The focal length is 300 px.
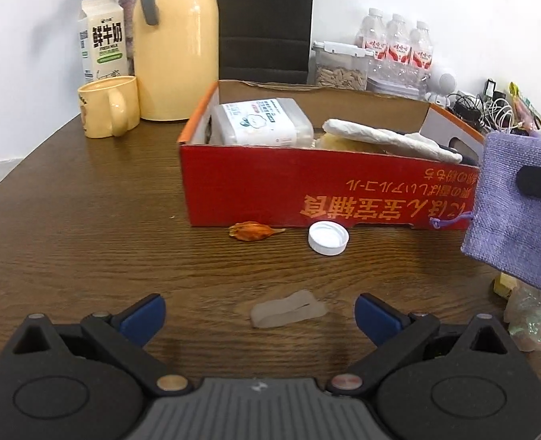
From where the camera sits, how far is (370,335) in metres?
0.12

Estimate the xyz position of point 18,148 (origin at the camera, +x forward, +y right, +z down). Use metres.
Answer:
(0.658, -0.780, -0.225)

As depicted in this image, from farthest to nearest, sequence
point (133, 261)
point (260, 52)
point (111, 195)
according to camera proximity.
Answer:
point (260, 52) > point (111, 195) > point (133, 261)

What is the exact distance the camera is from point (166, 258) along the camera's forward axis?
205 mm

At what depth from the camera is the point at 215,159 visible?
19.5 centimetres

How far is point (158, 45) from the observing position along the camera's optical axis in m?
0.36

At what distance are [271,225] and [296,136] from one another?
0.09 metres

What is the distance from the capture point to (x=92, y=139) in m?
0.39

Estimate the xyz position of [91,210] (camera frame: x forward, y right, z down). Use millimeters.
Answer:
(245, -169, -10)

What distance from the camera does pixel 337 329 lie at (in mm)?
168

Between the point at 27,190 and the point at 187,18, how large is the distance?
31.8 cm

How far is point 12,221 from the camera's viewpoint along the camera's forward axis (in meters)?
0.22

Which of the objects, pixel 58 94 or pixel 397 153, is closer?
pixel 397 153

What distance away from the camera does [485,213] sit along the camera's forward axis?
162mm

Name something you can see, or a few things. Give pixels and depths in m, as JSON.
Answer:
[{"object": "brown table", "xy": [83, 215], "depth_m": 0.238}]

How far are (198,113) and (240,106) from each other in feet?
0.15

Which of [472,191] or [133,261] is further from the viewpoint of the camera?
[472,191]

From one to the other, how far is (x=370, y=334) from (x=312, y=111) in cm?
35.2
